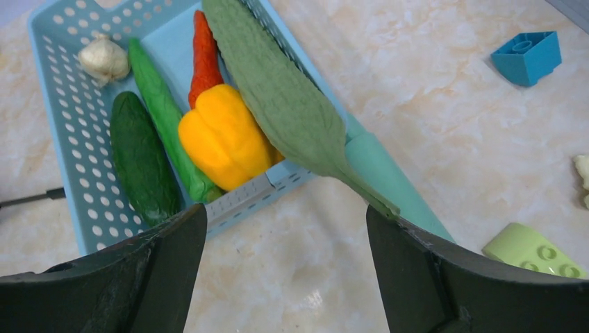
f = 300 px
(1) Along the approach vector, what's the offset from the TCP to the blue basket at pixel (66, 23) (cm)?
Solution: Something like 24.8 cm.
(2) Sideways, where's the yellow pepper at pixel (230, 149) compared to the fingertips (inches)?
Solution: It comes to 1.8 in left.
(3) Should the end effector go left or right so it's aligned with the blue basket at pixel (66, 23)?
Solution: From what I can see, left.
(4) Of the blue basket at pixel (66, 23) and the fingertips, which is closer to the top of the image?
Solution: The blue basket at pixel (66, 23) is nearer the top of the image than the fingertips.
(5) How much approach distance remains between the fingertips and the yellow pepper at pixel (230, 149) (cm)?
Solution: Something like 8.2 cm.
